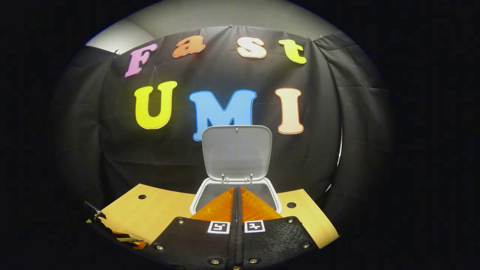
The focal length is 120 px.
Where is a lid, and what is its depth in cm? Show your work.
Pixel: (235, 144)
Opposite edges: (203, 153), (270, 153)
Size in the image = 270 - 203 = 67 px
Physical size ≈ 19.6 cm
Distance = focal length * physical size / size in the image = 120 * 19.6 / 67 = 35.1 cm
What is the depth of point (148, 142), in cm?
58.2
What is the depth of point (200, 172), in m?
0.65
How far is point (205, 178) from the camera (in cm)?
65.8
